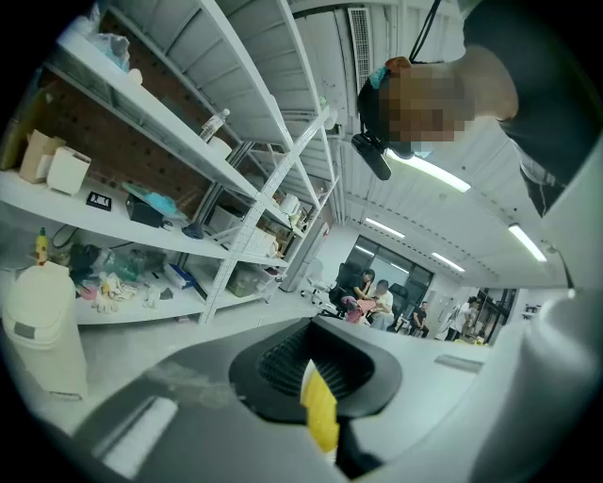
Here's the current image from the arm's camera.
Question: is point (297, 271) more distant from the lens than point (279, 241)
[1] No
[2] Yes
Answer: 2

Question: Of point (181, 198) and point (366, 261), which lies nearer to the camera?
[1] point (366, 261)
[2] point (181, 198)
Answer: 2

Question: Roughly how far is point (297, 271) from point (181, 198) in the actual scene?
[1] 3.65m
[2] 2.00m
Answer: 2

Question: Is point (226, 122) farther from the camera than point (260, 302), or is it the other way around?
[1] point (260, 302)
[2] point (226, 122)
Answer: 1

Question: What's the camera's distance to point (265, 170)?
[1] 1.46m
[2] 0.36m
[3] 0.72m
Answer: 1

